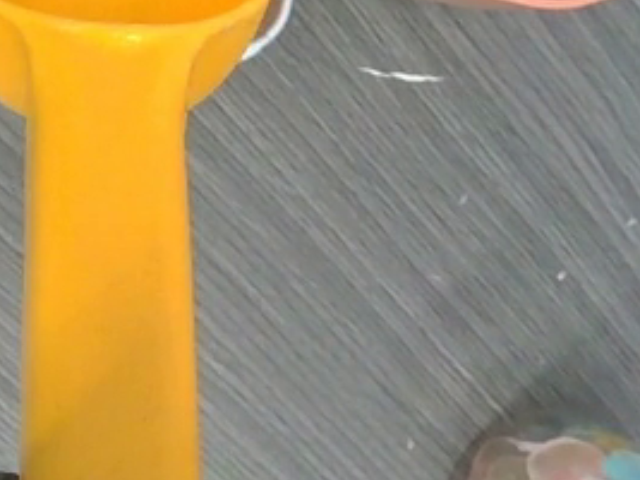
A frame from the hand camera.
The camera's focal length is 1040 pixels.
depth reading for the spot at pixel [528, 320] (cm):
34.4
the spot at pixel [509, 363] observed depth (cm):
34.5
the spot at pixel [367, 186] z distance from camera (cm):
31.8
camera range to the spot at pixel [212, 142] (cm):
30.0
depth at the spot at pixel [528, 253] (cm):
34.0
